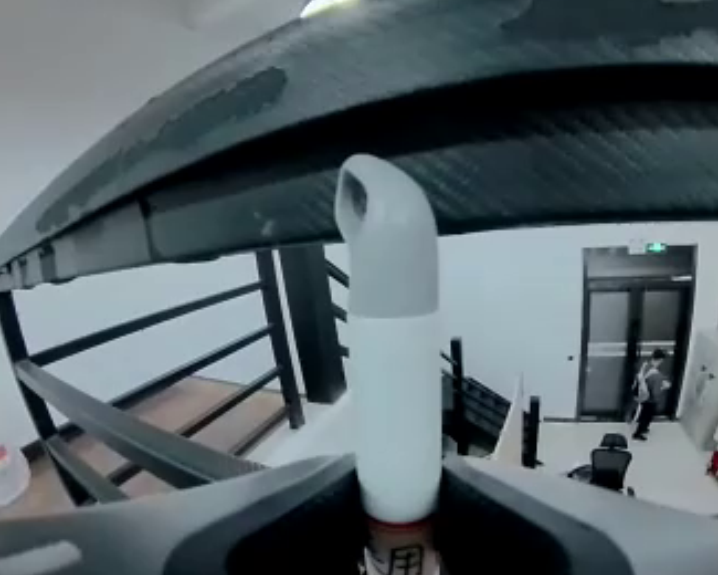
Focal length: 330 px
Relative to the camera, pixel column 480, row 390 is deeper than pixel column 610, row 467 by 7 feet.
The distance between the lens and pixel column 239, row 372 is 9 feet.
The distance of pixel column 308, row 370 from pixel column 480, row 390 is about 15 feet.
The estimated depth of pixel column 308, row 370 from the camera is 5 feet.
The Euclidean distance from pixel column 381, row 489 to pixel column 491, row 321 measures 18 feet.
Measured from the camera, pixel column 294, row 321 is 5 feet away.
